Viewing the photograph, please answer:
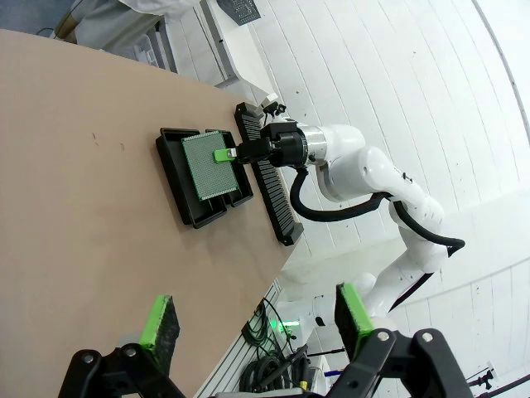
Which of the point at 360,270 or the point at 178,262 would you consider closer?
the point at 178,262

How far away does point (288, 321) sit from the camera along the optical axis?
1032mm

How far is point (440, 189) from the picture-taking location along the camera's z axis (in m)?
1.813

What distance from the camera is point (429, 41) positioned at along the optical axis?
1.659m

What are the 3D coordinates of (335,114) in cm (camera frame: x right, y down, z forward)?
(48.5, -60.8, 195.2)

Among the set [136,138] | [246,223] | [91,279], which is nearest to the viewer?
[91,279]

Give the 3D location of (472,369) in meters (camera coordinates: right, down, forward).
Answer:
(1.876, 1.502, 1.923)

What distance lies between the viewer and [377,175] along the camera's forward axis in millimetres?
530

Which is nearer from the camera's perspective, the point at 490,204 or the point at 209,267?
the point at 209,267

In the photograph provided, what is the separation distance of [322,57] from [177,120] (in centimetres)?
165.8

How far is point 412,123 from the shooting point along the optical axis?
180.3 cm

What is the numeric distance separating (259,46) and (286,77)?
320 mm

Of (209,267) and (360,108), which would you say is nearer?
(209,267)

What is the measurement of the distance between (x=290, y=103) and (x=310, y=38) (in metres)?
0.509

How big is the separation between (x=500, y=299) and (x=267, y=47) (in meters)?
2.671

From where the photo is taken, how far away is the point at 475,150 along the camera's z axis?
169.3 cm

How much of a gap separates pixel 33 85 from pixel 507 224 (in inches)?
97.62

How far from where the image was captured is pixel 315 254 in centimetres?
219.1

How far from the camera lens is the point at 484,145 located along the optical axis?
1670 millimetres

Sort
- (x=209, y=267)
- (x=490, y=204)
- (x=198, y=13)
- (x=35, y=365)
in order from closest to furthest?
(x=35, y=365), (x=209, y=267), (x=490, y=204), (x=198, y=13)

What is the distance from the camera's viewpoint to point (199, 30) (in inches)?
84.49

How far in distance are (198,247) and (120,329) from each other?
0.239 meters

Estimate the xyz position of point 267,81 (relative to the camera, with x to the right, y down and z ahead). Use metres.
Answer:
(0.016, -0.651, 1.511)
